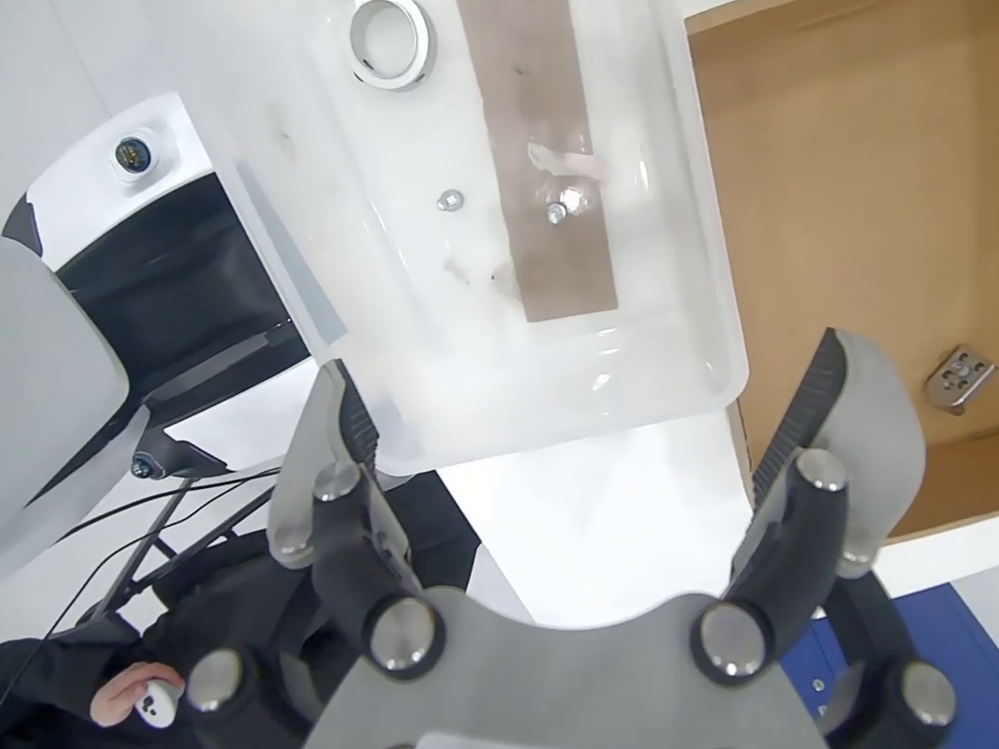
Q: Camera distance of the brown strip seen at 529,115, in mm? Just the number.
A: 253
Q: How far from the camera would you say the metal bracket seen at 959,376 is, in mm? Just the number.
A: 290
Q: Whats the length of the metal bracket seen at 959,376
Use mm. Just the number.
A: 42
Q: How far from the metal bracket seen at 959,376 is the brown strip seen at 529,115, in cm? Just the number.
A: 32.0
